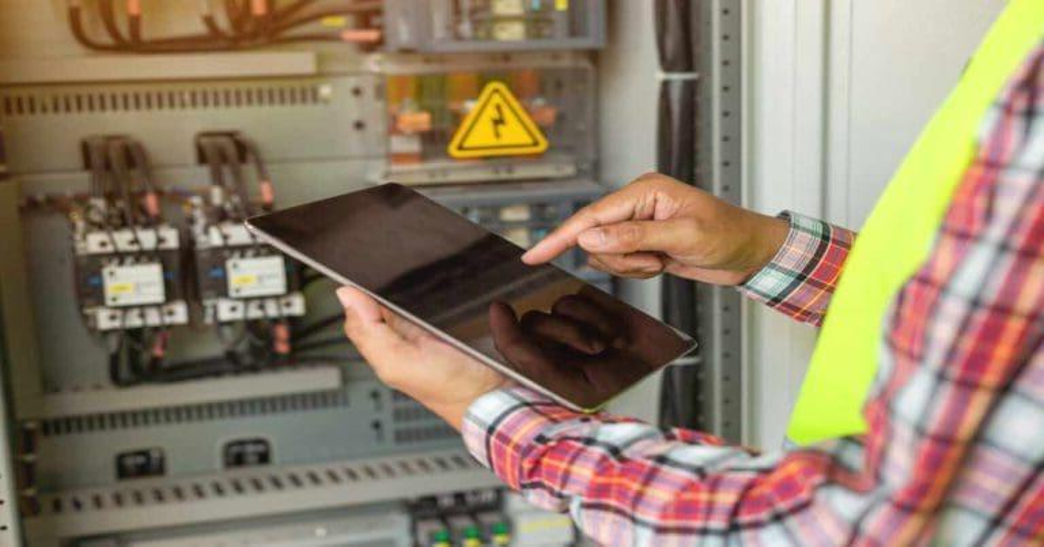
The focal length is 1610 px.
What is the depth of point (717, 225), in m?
0.98
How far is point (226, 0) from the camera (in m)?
1.30
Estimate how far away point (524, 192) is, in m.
1.31
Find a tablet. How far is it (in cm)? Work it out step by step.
Position in the image: (476, 294)
Edge pixels: (256, 217), (659, 368)
Size in pixels = √((659 − 256)² + (368 − 217)²) = 430 px
True size ≈ 24.5 cm
Depth = focal length × true size / size in pixels = 1610 × 24.5 / 430 = 91.7 cm
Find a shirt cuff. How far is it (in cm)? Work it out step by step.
Position in the image: (802, 270)
Edge pixels: (776, 309), (832, 226)
Size in pixels = √((832 − 776)² + (309 − 226)²) = 100 px
True size ≈ 6.2 cm
Depth = focal length × true size / size in pixels = 1610 × 6.2 / 100 = 99.8 cm
